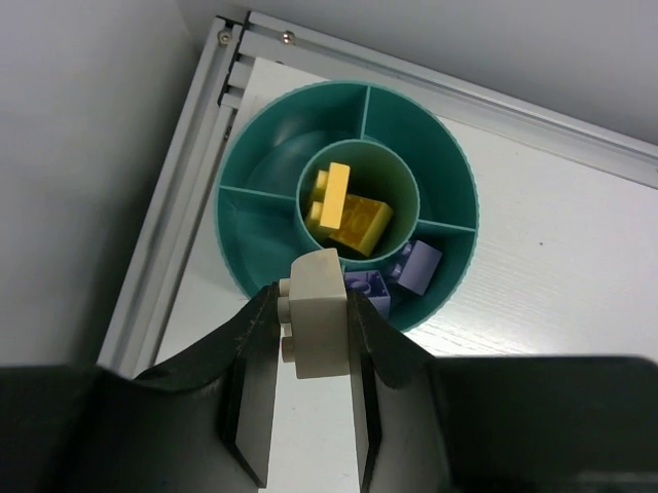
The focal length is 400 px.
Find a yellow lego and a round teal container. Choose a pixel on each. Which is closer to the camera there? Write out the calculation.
Yellow lego: pixel (366, 216), depth ~ 23.8 cm
Round teal container: pixel (298, 146), depth ~ 28.4 cm
Compare the depths: 23.8 < 28.4
Answer: yellow lego
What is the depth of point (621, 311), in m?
0.335
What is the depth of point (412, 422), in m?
0.046
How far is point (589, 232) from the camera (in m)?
0.338
